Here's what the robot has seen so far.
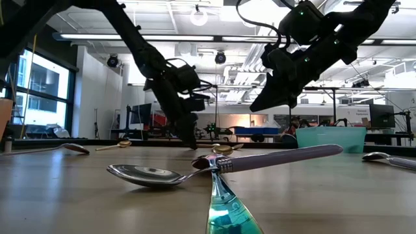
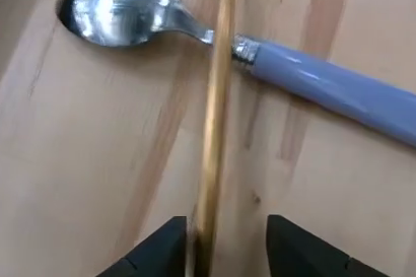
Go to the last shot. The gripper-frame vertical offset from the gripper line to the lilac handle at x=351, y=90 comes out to 0.044 metres up.
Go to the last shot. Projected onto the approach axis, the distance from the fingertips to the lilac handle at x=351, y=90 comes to 0.015 metres.
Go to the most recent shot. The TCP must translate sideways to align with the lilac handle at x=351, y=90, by 0.040 metres to the right.
